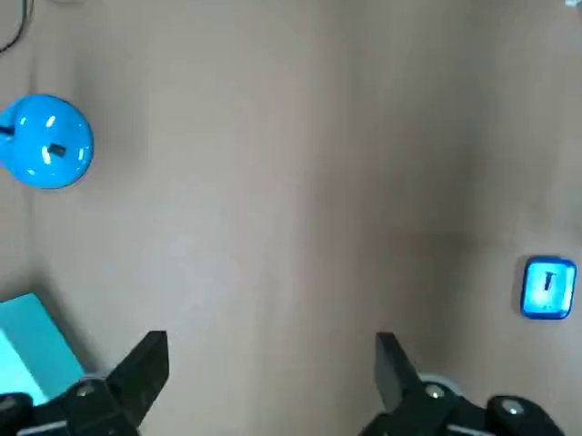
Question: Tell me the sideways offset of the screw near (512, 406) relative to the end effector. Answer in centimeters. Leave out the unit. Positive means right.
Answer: 7

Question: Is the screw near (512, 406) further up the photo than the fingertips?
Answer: no

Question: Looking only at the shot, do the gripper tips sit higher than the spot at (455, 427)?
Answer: yes

